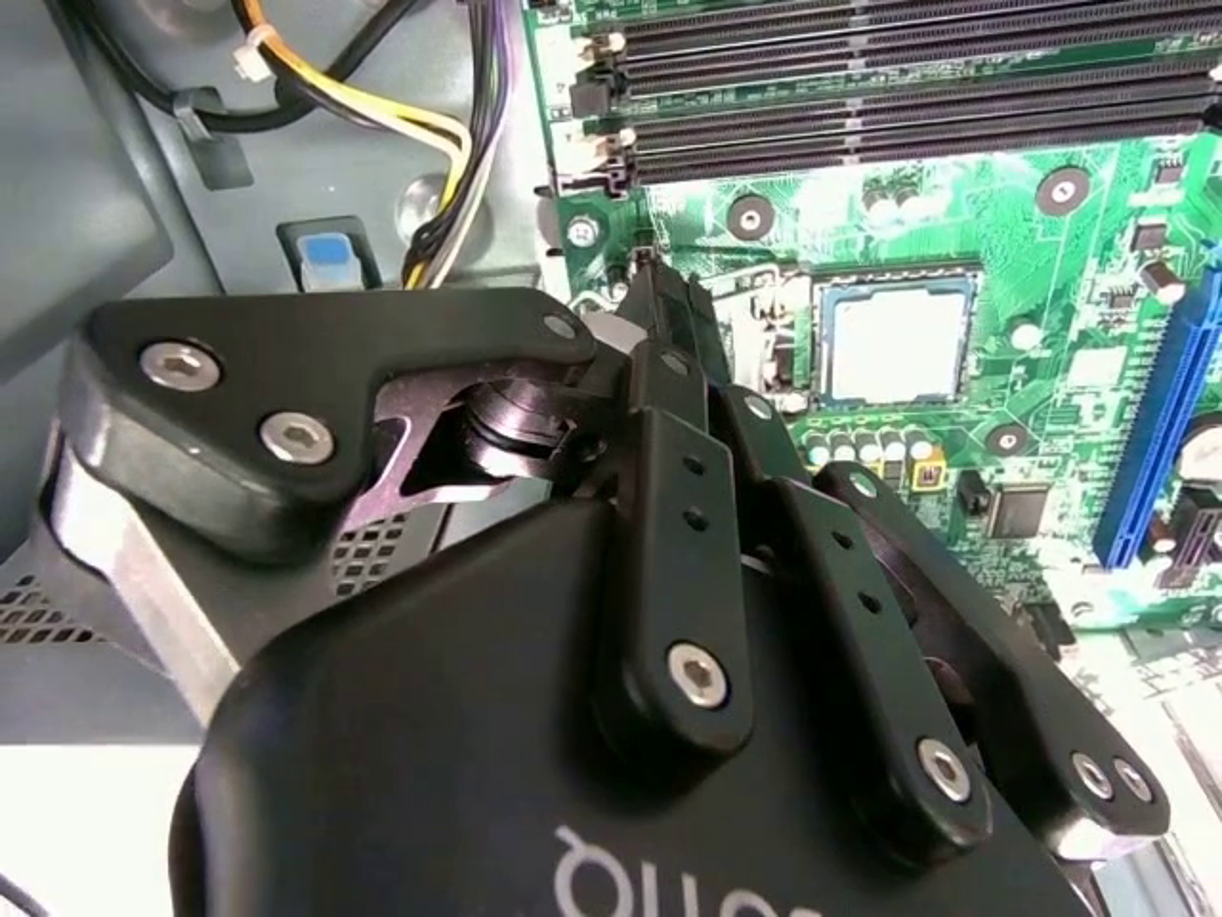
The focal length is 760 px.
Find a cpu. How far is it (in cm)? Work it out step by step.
Position in the image: (898, 342)
Edge pixels: (819, 343), (967, 337)
Span in the image = √((967 - 819)² + (343 - 337)²) = 148 px
Actual span ≈ 3.9 cm
Depth = focal length · actual span / span in the image = 760 · 3.9 / 148 = 20.0 cm
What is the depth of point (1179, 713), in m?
0.246
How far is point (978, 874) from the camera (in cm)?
7.3
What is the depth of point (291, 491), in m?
0.069
